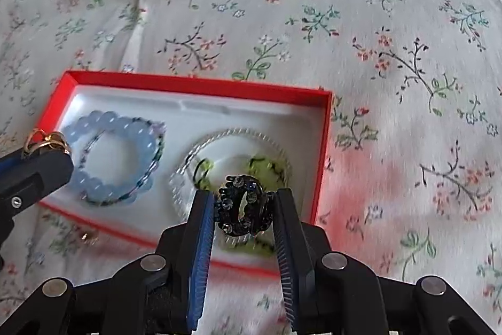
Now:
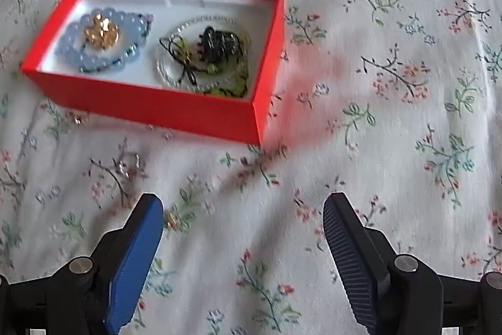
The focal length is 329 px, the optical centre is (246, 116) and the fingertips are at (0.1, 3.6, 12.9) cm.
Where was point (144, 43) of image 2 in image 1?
[156, 168]
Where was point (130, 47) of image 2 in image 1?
[140, 178]
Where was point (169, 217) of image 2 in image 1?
out of view
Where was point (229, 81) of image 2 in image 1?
[267, 233]
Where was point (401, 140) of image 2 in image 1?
[462, 268]
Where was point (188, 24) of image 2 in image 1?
[210, 140]
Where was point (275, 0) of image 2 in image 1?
[320, 110]
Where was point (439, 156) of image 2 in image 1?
[499, 277]
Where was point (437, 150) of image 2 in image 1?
[498, 271]
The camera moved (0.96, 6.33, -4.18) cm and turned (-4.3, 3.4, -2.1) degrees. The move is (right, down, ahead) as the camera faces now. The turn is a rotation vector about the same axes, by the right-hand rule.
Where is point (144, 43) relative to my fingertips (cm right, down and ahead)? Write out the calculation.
In image 1: (156, 168)
Lens distortion: small
Without the rotation = (156, 168) rotated by (4.3, -3.4, 2.1) degrees = (134, 140)
Disparity in y = 140 - 43 = 97 px
Pixels from centre = 140 - 116 = 24 px
Depth = (focal length × move down - pixels from centre × move ahead) / disparity = (329 × 6.33 - 24 × (-4.18)) / 97 = (2082.57 - (-100.32)) / 97 = 2182.89 / 97 = 22.5 cm
Right of the camera ≈ -7.3 cm
Down from the camera ≈ -5.3 cm
From the fingertips = (right, down, depth) - fingertips = (-7.3, -5.3, 22.5) - (0.1, 3.6, 12.9) = (-7.4, -8.9, 9.6) cm
Would the fingertips close on that exact spot? no
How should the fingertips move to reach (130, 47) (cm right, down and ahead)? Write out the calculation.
In image 1: (140, 178)
Lens distortion: small
Without the rotation = (140, 178) rotated by (4.3, -3.4, 2.1) degrees = (118, 149)
Disparity in y = 149 - 47 = 102 px
Pixels from centre = 149 - 116 = 33 px
Depth = (focal length × move down - pixels from centre × move ahead) / disparity = (329 × 6.33 - 33 × (-4.18)) / 102 = (2082.57 - (-137.94)) / 102 = 2220.51 / 102 = 21.8 cm
Right of the camera ≈ -8.2 cm
Down from the camera ≈ -4.9 cm
From the fingertips = (right, down, depth) - fingertips = (-8.2, -4.9, 21.8) - (0.1, 3.6, 12.9) = (-8.3, -8.5, 8.9) cm
Would the fingertips close on that exact spot? no
